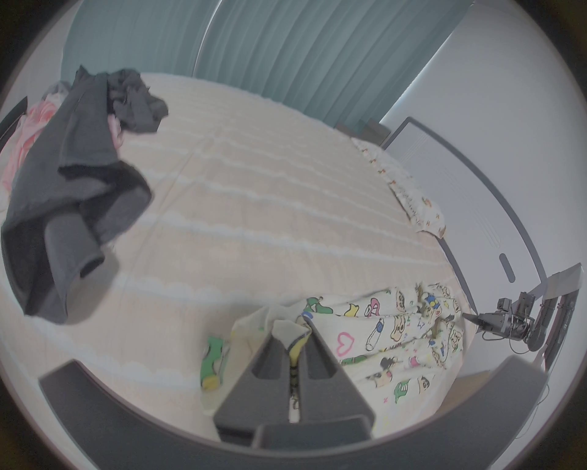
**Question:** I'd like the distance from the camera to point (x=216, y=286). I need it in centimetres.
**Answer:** 14.4

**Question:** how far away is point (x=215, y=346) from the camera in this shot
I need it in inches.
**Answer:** 4.3

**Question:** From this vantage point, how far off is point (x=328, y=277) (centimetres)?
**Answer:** 21.3

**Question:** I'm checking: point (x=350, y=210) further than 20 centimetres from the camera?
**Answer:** Yep

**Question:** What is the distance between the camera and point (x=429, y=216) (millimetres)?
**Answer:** 562

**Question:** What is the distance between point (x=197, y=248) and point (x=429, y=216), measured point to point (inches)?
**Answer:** 32.4

